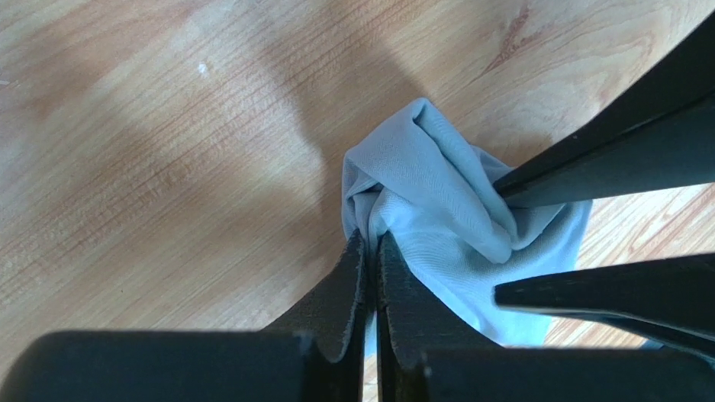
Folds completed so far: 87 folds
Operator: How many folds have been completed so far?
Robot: 87 folds have been completed so far.
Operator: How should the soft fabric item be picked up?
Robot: Pinch a raised fold firmly between the fingertips and lift it slowly so it doesn't slip out.
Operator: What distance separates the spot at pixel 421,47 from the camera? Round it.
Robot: 6 inches
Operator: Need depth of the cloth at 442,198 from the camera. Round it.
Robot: 6 inches
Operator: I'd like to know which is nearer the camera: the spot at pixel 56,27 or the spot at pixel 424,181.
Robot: the spot at pixel 56,27
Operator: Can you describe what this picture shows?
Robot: A light blue cloth lies bunched up on a wooden surface, with black gripper fingers around it.
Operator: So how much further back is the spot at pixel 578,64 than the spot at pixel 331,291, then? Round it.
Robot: 3 inches
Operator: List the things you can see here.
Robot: A light blue cloth, a wood-grain surface and black gripper parts.
